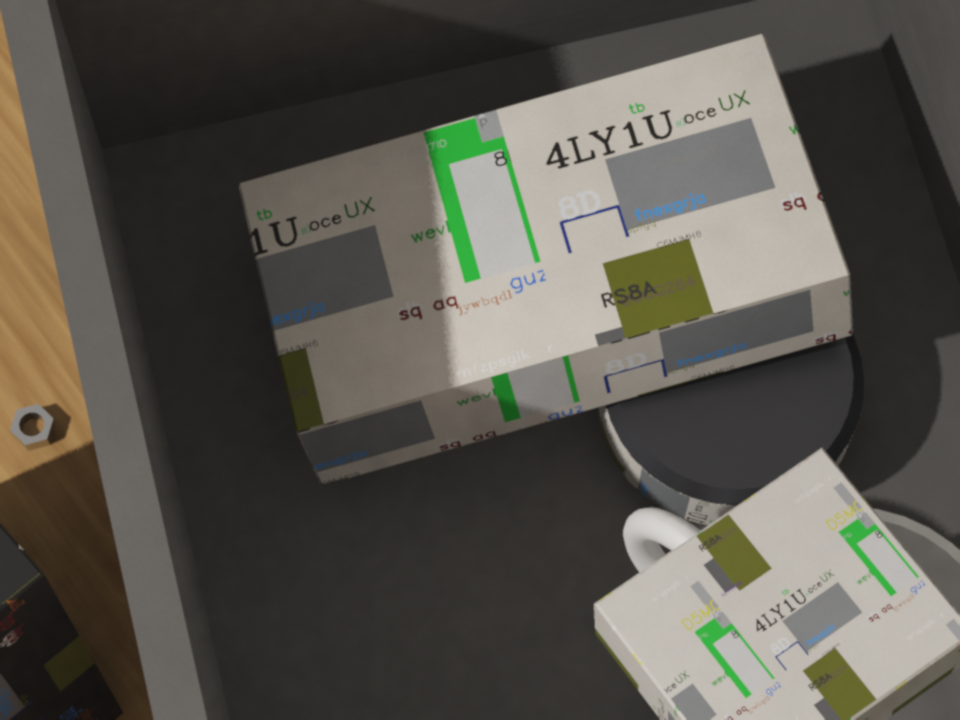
### How far does the nut located at (27,416) lie from the point of view of this shot (centimetres)?
91.7 centimetres.

### How far does the box located at (545,260) lie from the point of view of this shot (centimetres)?
86.2 centimetres.

### How far does point (117,627) lie from the point of view of this shot (centimetres)?
89.8 centimetres.

### How far does point (662,611) lie from the point of view of this shot (centimetres)?
76.7 centimetres.

### How far does point (535,433) lie from the point of view of this shot (centimetres)?
91.7 centimetres.

### How far does point (766,320) lie from the point of view of this shot (centimetres)?
85.7 centimetres.

### How much distance separates the camera from point (292,629) (centimetres)?
89.5 centimetres.

